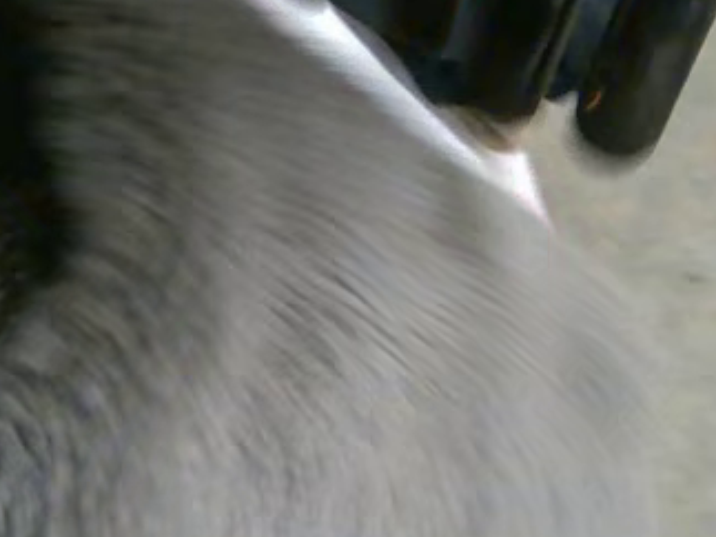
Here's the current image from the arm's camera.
Prompt: What's the range from the camera to the spot at <329, 21> (cm)? No need to be exact. Write numbers in words.
Response: forty-six centimetres

Prompt: Is the spot at <564, 136> further away from the camera than the spot at <690, 333>?
Response: yes

Prompt: Tell me the distance from the viewpoint to the spot at <559, 220>. (in cm) No need to be exact. Write numbers in words.
Response: eighty centimetres

